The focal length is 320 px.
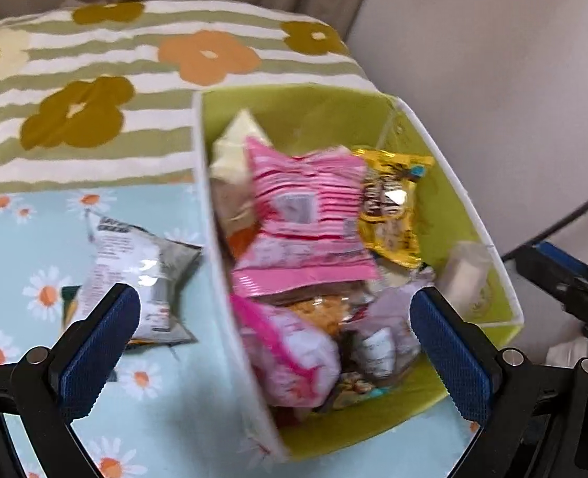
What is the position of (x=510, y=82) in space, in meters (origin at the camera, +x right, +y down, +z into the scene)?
(0.546, -0.361, 0.598)

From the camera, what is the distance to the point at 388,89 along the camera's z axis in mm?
1034

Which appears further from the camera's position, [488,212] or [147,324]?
[488,212]

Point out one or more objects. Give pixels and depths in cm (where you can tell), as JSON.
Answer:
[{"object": "pink-and-white bag", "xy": [292, 353], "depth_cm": 19.9}, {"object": "pink packet", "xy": [308, 216]}, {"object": "green box", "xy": [460, 199], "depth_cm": 30.1}, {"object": "yellow packet", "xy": [391, 205], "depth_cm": 28.1}, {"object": "striped flower blanket", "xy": [66, 85], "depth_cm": 59.9}, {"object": "orange-filled clear bag", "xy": [317, 310]}]

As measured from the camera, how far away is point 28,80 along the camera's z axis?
56.7cm

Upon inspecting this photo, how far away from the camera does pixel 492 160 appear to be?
71.1 cm

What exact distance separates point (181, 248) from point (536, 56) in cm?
82.5

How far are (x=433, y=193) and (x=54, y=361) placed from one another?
35.7cm

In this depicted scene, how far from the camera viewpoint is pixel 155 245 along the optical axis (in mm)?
260

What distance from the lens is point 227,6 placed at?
92.6cm

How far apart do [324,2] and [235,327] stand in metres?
1.343

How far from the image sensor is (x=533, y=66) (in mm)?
523

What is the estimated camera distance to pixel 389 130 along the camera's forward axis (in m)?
0.386

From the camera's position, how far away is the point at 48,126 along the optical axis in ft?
1.742

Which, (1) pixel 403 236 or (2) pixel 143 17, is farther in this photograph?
(2) pixel 143 17

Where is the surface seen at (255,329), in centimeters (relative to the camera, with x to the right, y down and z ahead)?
(-2.4, 5.9, 20.4)

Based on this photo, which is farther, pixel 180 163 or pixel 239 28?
pixel 239 28

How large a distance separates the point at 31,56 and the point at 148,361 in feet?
3.102
